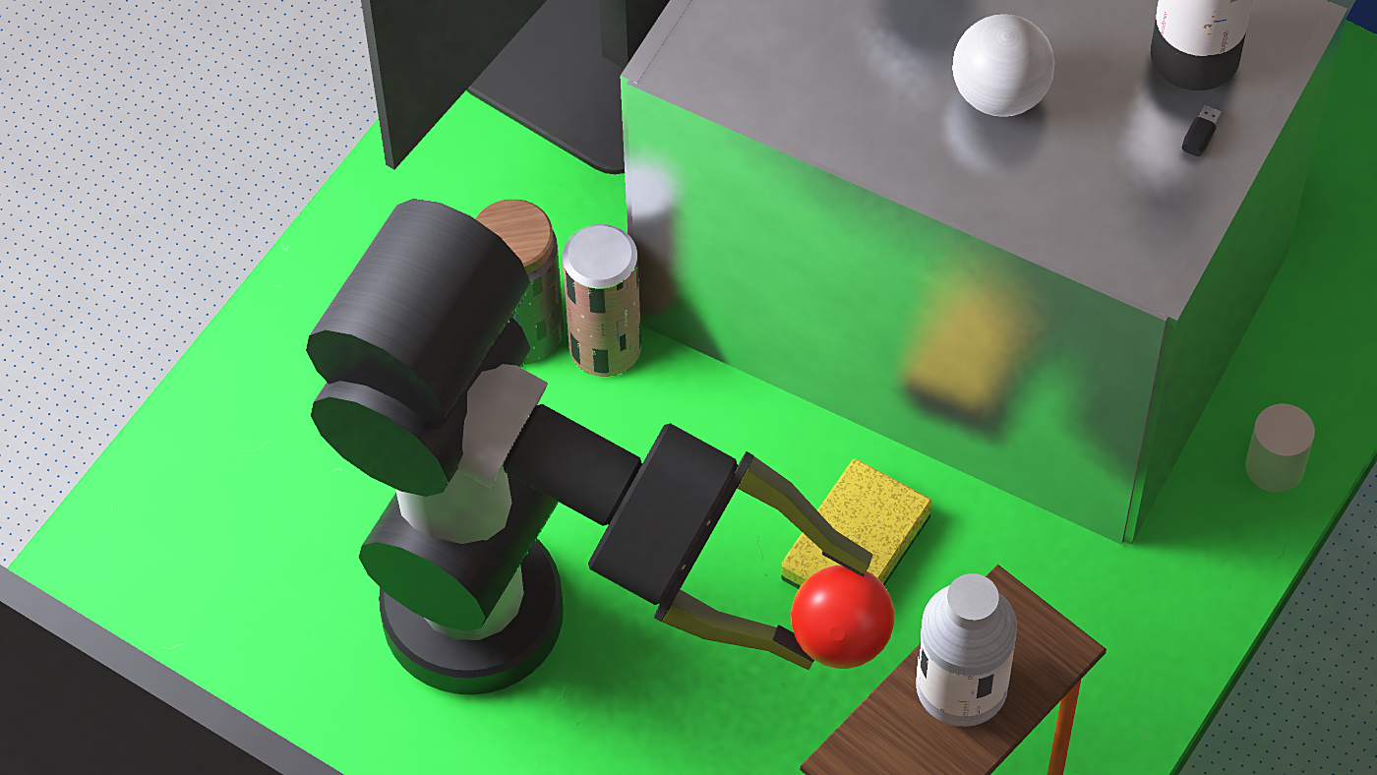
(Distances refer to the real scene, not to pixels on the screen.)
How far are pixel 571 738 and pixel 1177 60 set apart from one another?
2.049 ft

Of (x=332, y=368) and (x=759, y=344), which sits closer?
(x=332, y=368)

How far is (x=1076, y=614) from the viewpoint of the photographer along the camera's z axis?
102.54 inches

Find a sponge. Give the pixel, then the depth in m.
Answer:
[866,521], 2.615 m

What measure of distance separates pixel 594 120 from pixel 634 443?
277 millimetres

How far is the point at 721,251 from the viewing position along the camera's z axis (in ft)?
8.451

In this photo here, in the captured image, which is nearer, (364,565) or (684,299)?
(364,565)

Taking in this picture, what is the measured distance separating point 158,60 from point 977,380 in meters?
1.331

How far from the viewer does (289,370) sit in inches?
106.71

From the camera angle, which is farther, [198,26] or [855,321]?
[198,26]

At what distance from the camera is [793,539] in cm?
263.6

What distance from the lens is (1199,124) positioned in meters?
2.423

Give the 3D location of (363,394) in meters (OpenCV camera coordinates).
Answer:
(-0.198, 0.004, 2.245)

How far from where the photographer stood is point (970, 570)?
2.622m

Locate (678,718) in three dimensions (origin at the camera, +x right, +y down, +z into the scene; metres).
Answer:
(-0.007, 0.230, 2.568)

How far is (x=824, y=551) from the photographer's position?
2.284 m

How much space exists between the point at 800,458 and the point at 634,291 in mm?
175

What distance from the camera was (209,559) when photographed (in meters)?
2.634

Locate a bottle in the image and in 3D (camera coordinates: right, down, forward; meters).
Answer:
(966, 651), at (0.162, 0.154, 2.156)
